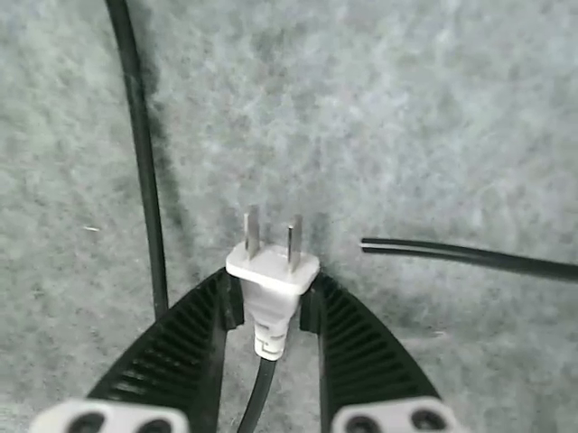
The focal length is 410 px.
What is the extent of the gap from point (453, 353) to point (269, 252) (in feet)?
0.205

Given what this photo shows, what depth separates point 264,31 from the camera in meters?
0.092

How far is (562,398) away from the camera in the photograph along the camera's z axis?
0.121 m

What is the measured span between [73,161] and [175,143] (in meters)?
0.034

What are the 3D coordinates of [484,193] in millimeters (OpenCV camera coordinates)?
(46, -6, 100)

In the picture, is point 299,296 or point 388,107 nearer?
point 388,107

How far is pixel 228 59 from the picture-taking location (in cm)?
9.7

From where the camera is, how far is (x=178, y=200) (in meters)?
0.118

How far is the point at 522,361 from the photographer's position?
0.386 ft

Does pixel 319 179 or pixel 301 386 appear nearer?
pixel 319 179

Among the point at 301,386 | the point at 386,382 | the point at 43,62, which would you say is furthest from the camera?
the point at 301,386

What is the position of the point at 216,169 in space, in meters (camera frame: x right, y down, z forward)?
(-0.022, -0.013, 0.111)

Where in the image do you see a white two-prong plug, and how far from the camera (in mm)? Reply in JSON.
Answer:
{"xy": [270, 272], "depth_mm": 113}

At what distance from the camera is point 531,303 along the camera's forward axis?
110mm

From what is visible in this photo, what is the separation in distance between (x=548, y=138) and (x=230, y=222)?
0.083m

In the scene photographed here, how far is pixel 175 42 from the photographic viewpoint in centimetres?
9.7

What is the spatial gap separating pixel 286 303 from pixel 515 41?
8.4 cm

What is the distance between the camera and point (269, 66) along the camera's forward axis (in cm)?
9.6
